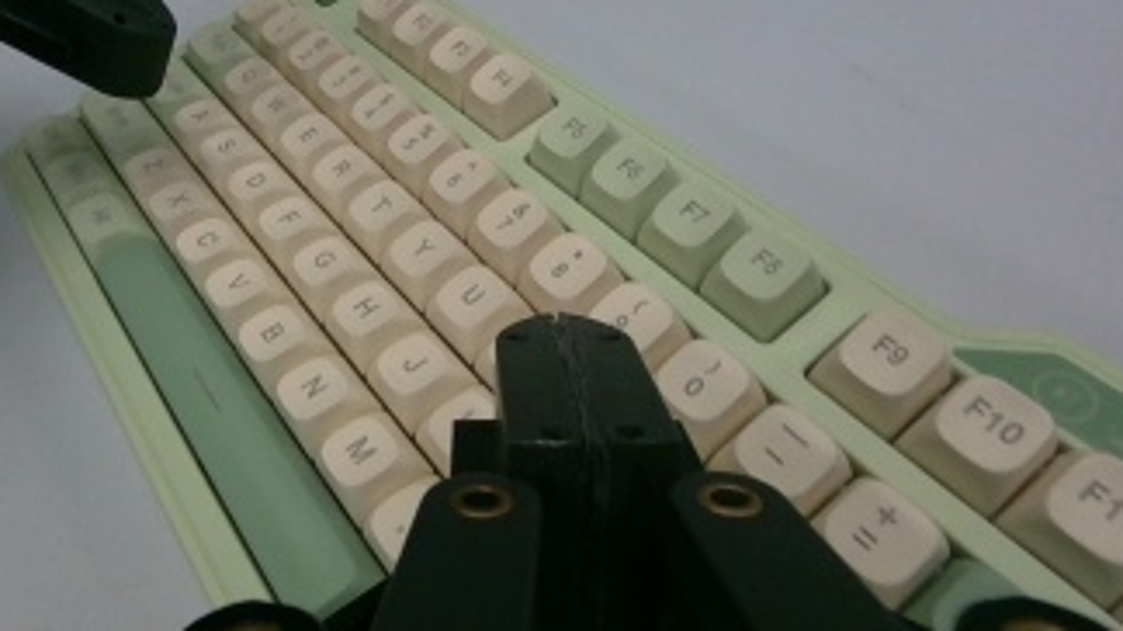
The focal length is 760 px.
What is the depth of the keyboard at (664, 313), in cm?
17.3
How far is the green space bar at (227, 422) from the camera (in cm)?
14.9
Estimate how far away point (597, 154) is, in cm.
17.4
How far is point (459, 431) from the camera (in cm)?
9.0
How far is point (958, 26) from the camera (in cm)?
23.8
